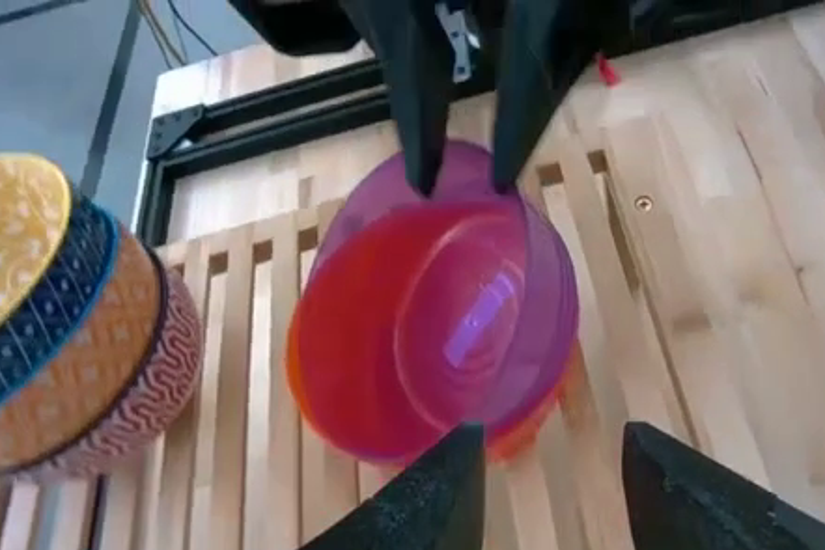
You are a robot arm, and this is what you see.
Compute the distance along the gripper's forward axis from the finger tips to the red-orange bowl seen at (327, 373). (in inches) No need to be exact. Reply in plain English.
Roughly 5 inches.
From the tips of the fingers, how far is it to the purple bowl seen at (456, 297) (inches)? No need to be exact. Reply in plain English.
My estimate: 6 inches.
aim check on the red-orange bowl seen at (327, 373), tolerance 2 inches
nope
